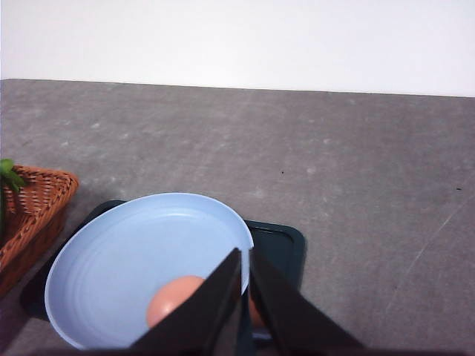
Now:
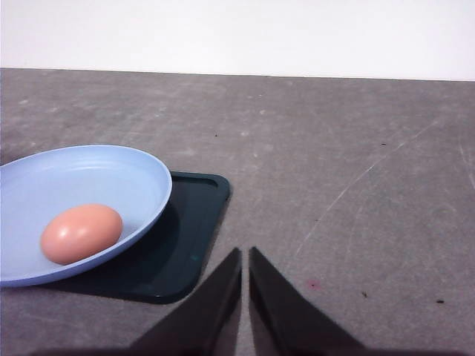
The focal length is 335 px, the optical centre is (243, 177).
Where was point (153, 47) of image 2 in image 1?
[212, 63]
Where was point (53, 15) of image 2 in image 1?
[116, 32]
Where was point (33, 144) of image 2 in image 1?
[113, 179]
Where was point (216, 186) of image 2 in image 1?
[292, 241]
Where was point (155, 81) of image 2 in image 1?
[215, 100]
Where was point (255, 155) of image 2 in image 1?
[325, 199]
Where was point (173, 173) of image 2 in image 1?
[249, 223]
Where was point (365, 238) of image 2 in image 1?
[447, 313]
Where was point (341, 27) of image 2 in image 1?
[410, 43]
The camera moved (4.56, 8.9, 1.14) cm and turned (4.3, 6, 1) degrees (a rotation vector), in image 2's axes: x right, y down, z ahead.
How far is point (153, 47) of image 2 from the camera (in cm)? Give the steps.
In image 1: (212, 63)
Lens distortion: small
Corrected for the turn = (212, 63) rotated by (-4.3, -6, -1) degrees = (175, 90)
Disparity in y = 90 - 47 = 43 px
Pixels from centre = 90 - 177 = -87 px
Depth = (focal length * move down - pixels from centre * move ahead) / disparity = (335 * 8.9 - (-87) * 1.14) / 43 = (2981.5 - (-99.18)) / 43 = 3080.68 / 43 = 71.6 cm
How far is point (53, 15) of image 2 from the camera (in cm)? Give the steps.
In image 1: (116, 32)
Lens distortion: small
Corrected for the turn = (116, 32) rotated by (-4.3, -6, -1) degrees = (76, 58)
Disparity in y = 58 - 15 = 43 px
Pixels from centre = 58 - 177 = -119 px
Depth = (focal length * move down - pixels from centre * move ahead) / disparity = (335 * 8.9 - (-119) * 1.14) / 43 = (2981.5 - (-135.66)) / 43 = 3117.16 / 43 = 72.5 cm
